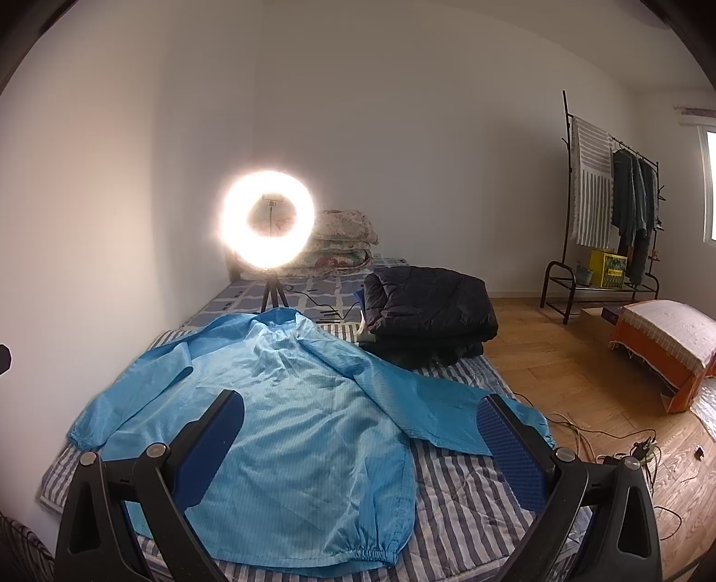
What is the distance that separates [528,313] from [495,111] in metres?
1.484

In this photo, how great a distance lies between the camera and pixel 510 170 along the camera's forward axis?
1.737 meters

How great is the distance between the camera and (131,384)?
0.470m

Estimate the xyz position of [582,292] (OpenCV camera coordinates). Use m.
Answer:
(1.836, -0.018, 1.758)

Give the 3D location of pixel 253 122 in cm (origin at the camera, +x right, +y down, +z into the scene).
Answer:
(-71.2, -117.3, 158.3)

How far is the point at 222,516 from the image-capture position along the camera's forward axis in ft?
0.811

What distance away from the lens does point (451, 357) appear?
2.037 ft

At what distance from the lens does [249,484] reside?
1.012 ft

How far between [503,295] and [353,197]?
53.86 inches

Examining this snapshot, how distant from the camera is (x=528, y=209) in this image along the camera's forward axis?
6.027 ft

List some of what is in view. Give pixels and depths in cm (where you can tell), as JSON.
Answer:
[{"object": "dark folded clothes", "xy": [429, 307], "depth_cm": 61.1}, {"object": "ring light", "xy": [268, 222]}]

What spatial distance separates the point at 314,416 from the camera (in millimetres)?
448

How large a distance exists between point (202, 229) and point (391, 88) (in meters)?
1.499

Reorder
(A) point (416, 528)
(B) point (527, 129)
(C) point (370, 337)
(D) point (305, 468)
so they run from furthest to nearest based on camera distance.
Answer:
(B) point (527, 129)
(C) point (370, 337)
(D) point (305, 468)
(A) point (416, 528)

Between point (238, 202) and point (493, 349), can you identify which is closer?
point (238, 202)

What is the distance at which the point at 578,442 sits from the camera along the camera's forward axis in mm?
608

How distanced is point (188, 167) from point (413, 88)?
4.972 feet

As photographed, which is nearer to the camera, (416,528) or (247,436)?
(416,528)
